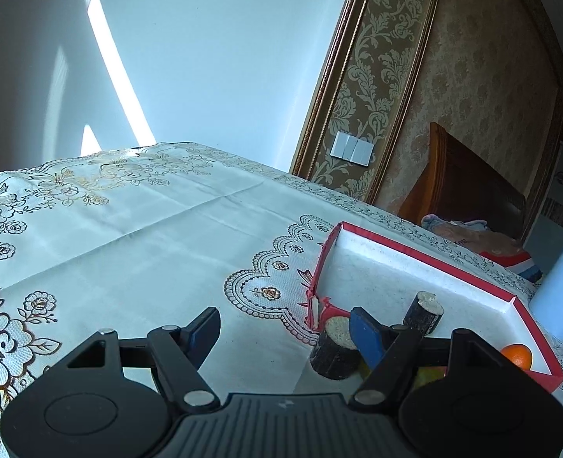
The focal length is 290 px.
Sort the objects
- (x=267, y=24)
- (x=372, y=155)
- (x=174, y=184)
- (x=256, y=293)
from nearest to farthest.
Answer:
(x=256, y=293)
(x=174, y=184)
(x=267, y=24)
(x=372, y=155)

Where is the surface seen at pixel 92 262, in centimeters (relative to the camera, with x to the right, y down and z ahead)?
(-16.0, 2.7, 20.9)

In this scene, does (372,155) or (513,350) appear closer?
(513,350)

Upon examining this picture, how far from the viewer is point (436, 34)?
0.943 m

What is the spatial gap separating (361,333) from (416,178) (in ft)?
4.397

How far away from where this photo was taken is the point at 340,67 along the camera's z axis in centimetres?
82.2

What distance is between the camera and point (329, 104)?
874 millimetres

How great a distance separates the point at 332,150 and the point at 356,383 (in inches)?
34.56

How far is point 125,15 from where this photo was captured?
1.890 ft

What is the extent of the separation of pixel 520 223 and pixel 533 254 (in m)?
1.029

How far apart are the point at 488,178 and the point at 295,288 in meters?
1.768

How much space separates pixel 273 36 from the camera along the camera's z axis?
2.499 ft

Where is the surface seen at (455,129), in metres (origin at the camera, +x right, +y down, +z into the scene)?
(0.891, -0.524, 1.243)

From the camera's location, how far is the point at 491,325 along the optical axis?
11.87 inches

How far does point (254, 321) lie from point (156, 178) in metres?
0.311

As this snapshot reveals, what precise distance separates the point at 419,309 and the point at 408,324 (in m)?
0.020

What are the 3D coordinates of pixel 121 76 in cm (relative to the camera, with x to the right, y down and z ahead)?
(-45.9, -44.3, 66.5)

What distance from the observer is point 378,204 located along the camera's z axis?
123.8 centimetres

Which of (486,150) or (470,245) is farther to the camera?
(486,150)

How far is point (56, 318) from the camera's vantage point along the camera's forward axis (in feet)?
0.473

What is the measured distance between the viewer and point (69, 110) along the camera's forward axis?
63.6 cm

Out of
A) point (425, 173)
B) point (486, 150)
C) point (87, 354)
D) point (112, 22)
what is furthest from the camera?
point (486, 150)

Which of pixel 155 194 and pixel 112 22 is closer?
pixel 155 194
